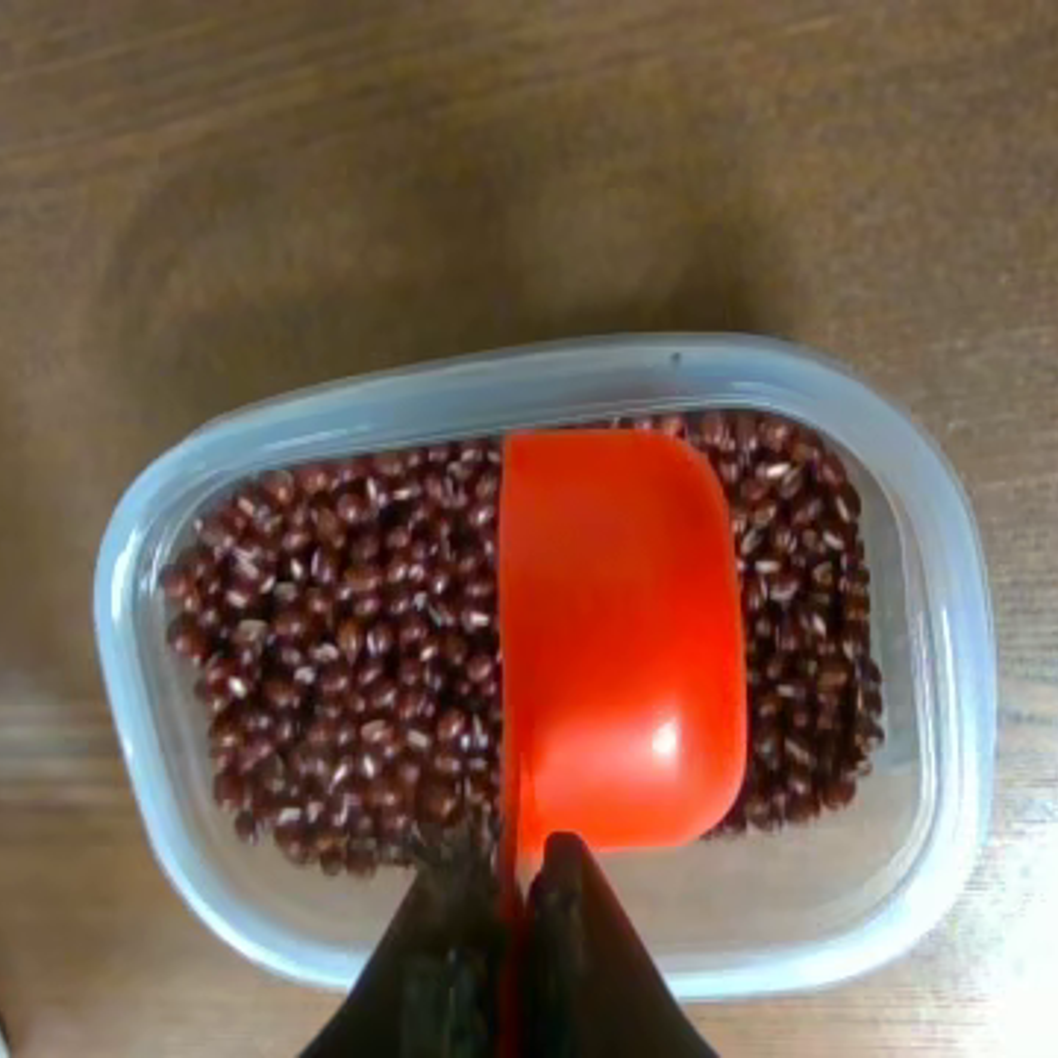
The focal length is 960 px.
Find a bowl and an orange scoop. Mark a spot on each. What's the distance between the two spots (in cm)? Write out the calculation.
Bowl: pixel (780, 912), depth ≈ 17.8 cm
Orange scoop: pixel (615, 571), depth ≈ 10.5 cm
Offset across the image ≈ 7.7 cm
Depth offset = 17.8 − 10.5 = 7.3 cm
Straight-line distance = √(offset across the image² + depth offset²) = √(7.7² + 7.3²) = 10.6 cm
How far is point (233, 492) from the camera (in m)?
0.186
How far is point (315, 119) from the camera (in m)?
0.229
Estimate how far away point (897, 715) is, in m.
0.185
